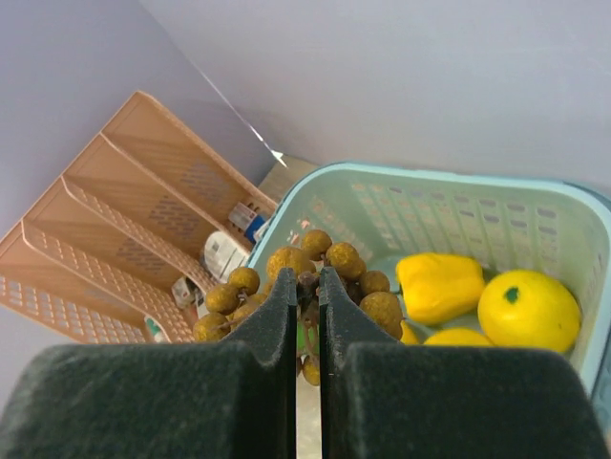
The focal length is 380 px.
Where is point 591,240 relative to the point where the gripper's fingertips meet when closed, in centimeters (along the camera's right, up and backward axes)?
(19.2, 1.2, -10.3)

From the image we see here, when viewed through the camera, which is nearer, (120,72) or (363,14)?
(363,14)

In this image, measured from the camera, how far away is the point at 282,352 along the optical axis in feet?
0.23

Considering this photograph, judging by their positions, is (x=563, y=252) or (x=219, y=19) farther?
(x=219, y=19)

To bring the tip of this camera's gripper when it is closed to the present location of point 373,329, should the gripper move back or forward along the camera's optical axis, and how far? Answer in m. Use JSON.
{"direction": "back", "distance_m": 0.063}

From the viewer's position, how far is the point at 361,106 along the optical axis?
0.42 meters

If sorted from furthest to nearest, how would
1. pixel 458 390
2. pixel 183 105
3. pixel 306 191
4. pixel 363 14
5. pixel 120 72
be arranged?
pixel 183 105
pixel 120 72
pixel 306 191
pixel 363 14
pixel 458 390

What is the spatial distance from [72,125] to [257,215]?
1.005 feet

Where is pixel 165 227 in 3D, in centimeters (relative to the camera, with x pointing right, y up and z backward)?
(-25.1, 1.3, -64.3)

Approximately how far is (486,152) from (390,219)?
4.70 inches

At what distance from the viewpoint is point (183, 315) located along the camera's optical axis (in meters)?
0.64

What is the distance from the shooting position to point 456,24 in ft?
0.84

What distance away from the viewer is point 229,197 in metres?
0.70

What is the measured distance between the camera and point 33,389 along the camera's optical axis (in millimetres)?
32

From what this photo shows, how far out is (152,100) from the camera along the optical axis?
0.51 metres

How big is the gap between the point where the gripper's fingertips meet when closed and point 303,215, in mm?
257

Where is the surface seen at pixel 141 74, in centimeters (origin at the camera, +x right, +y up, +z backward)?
(-26.5, 25.0, -57.9)

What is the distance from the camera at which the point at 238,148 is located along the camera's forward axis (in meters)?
0.73

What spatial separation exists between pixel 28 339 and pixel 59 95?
1.267 ft

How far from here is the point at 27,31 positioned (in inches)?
18.79

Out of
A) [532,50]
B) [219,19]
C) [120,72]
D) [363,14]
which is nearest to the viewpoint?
[532,50]

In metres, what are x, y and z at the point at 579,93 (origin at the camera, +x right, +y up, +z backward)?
(0.176, 0.093, -0.243)

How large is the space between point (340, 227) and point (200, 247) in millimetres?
356

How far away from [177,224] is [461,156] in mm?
478

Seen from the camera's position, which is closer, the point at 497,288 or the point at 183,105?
the point at 497,288

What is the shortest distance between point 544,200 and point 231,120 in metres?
0.57

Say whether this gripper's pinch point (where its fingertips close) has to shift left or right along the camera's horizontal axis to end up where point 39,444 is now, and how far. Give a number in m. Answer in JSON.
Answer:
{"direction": "left", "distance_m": 0.020}
